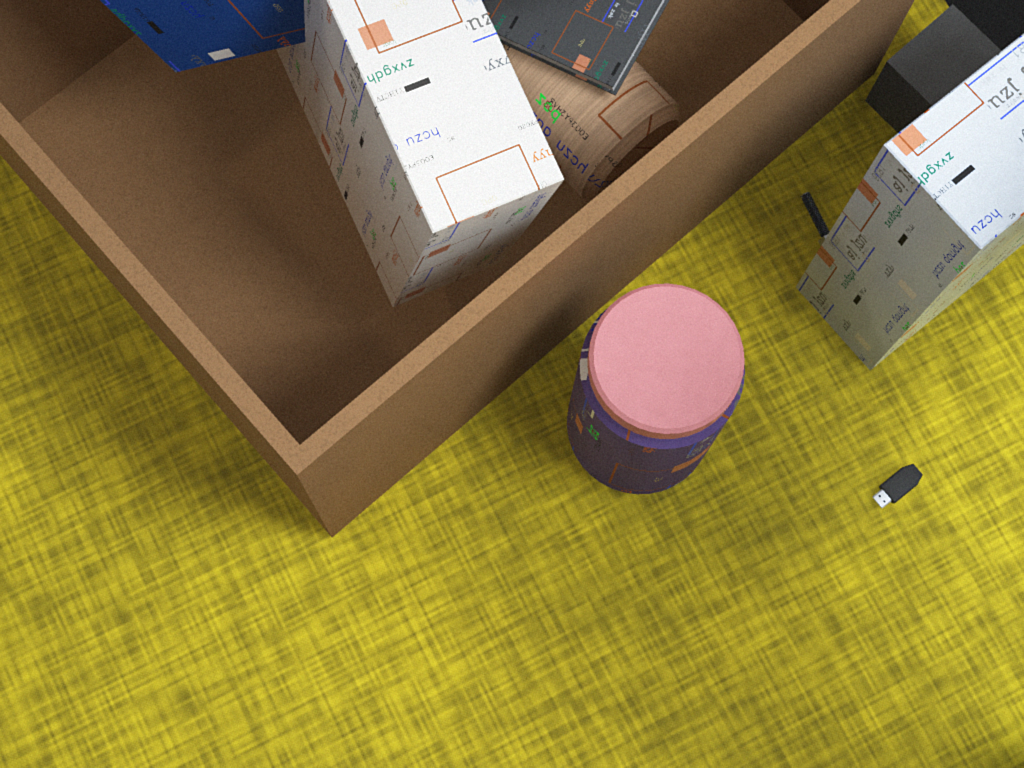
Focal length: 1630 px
Input: What is the true 3D distance from the plug located at (x=897, y=485) to the bolt located at (x=815, y=216)? (Unit: millimeters) Roughly is fine. Reply in plain English.
Output: 154 mm
Input: What is the true 3D distance from the jar located at (x=654, y=387) to the spot at (x=760, y=19)? (Unit: millimeters) Roughly is fine. Reply in plain English.
Output: 297 mm
Input: What is the true 3D distance from the spot at (x=179, y=41) to the spot at (x=279, y=50)? (Unit: millimeters) Roughly is fine. Reply in plain English.
Output: 91 mm
Input: What is the true 3D distance from the spot at (x=705, y=205) to the spot at (x=670, y=220)? (Unit: millimeters) Roughly is fine. Reply in plain English.
Output: 44 mm
Input: What is the true 3D distance from the spot at (x=973, y=57) to the spot at (x=297, y=235)? (Unit: millimeters) Roughly is fine. Reply in plain English.
Output: 376 mm
Input: Is distance camera to the spot at (x=760, y=19) smaller than 600 mm?
Output: No
